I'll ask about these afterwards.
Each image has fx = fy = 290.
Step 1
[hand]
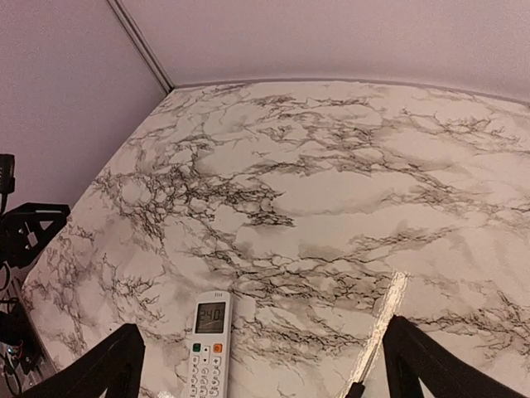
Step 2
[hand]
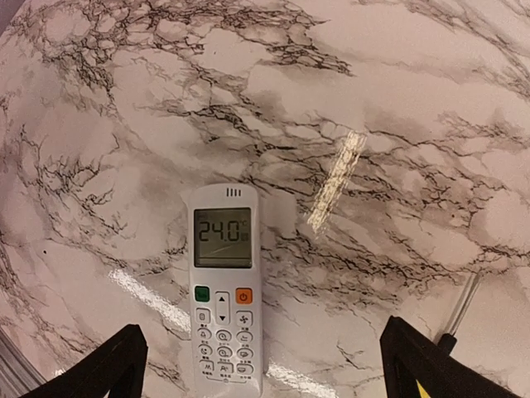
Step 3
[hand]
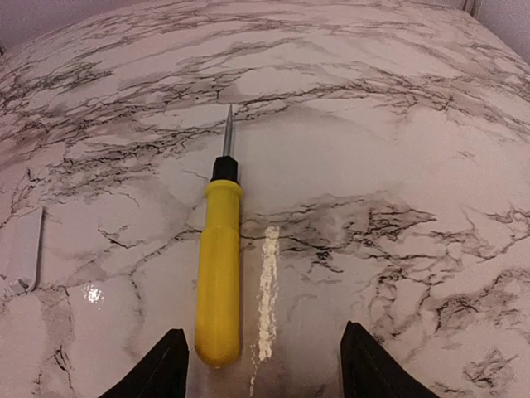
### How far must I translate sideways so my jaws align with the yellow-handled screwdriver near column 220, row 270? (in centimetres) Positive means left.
1.7

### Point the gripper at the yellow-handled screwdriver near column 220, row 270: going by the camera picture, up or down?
up

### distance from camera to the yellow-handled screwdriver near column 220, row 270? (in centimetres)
10.8

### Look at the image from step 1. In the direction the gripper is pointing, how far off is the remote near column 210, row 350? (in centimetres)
10.8

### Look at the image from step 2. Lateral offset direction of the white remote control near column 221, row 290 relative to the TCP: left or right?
left

